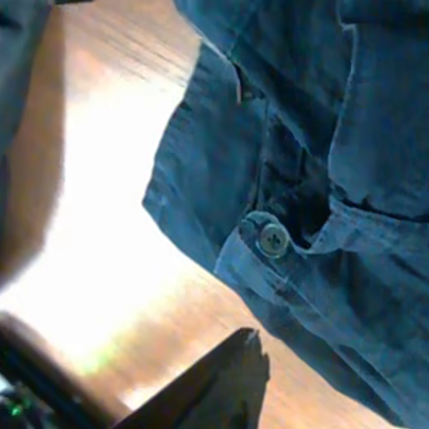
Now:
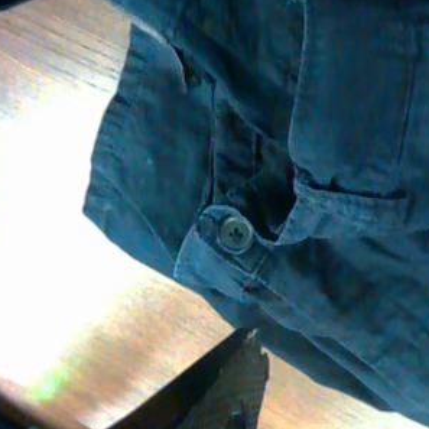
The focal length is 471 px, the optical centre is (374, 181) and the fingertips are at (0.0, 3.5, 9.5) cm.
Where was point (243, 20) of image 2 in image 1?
[297, 44]
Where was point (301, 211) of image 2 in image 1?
[334, 224]
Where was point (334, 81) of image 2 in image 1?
[375, 109]
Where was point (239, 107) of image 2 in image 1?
[287, 122]
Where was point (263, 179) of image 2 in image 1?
[304, 191]
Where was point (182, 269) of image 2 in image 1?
[222, 267]
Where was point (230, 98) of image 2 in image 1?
[280, 114]
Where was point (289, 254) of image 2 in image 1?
[321, 264]
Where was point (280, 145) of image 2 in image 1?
[322, 161]
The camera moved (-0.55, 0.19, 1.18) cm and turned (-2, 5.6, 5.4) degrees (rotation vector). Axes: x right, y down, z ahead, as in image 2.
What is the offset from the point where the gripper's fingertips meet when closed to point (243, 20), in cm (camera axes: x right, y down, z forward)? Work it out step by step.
Same point in image 1: (297, 44)
Lens distortion: small
Corrected for the turn = (297, 44) rotated by (2, -5.6, -5.4) degrees = (234, 33)
Disparity in y = 33 − 20 = 13 px
Pixels from centre = 33 − 181 = -148 px
Depth = (focal length × move down − pixels from centre × move ahead) / disparity = (471 × 0.19 − (-148) × 1.18) / 13 = (89.49 − (-174.64)) / 13 = 264.13 / 13 = 20.3 cm
Right of the camera = (x − centre x) × depth / focal length = (243 − 374) × 20.3 / 471 = -5.6 cm
Down from the camera = (y − centre y) × depth / focal length = (20 − 181) × 20.3 / 471 = -6.9 cm
Offset = (right, down, depth) − fingertips = (-5.6, -6.9, 20.3) − (0.0, 3.5, 9.5) = (-5.6, -10.4, 10.8) cm
Between the fingers? no
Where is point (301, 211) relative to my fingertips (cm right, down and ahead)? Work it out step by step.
Same point in image 1: (334, 224)
Lens distortion: small
Corrected for the turn = (334, 224) rotated by (2, -5.6, -5.4) degrees = (291, 214)
Disparity in x = 291 − 301 = -10 px
Pixels from centre = 291 − 374 = -83 px
Depth = (focal length × move right − pixels from centre × move ahead) / disparity = (471 × (-0.55) − (-83) × 1.18) / (-10) = (-259.05 − (-97.94)) / (-10) = -161.11 / (-10) = 16.1 cm
Right of the camera = (x − centre x) × depth / focal length = (301 − 374) × 16.1 / 471 = -2.5 cm
Down from the camera = (y − centre y) × depth / focal length = (211 − 181) × 16.1 / 471 = 1.0 cm
Offset = (right, down, depth) − fingertips = (-2.5, 1.0, 16.1) − (0.0, 3.5, 9.5) = (-2.5, -2.5, 6.6) cm
Between the fingers? no
